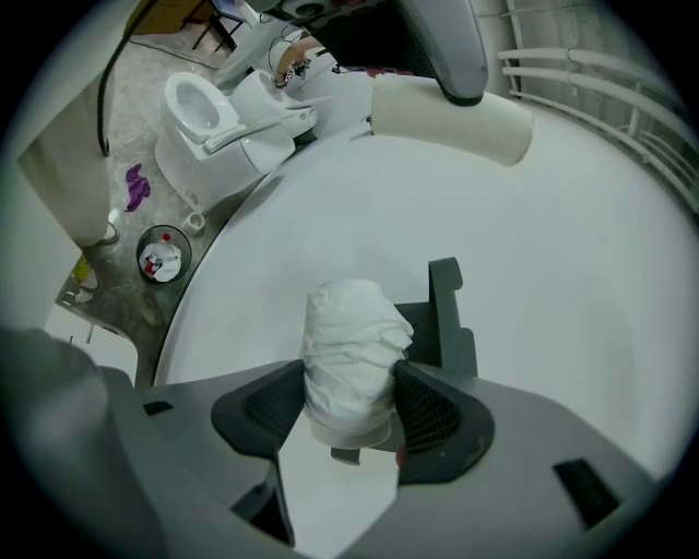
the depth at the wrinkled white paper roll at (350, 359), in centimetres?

Close to 8.4 cm.

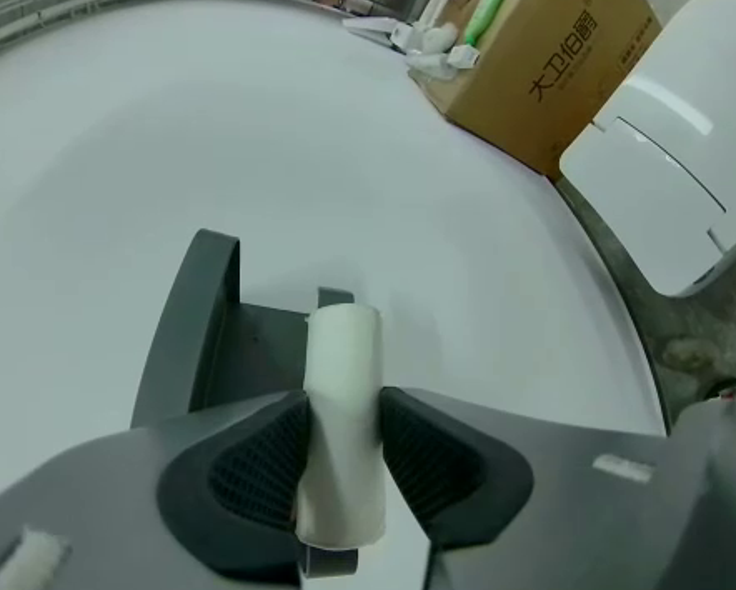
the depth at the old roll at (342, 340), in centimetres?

Close to 12.2 cm.

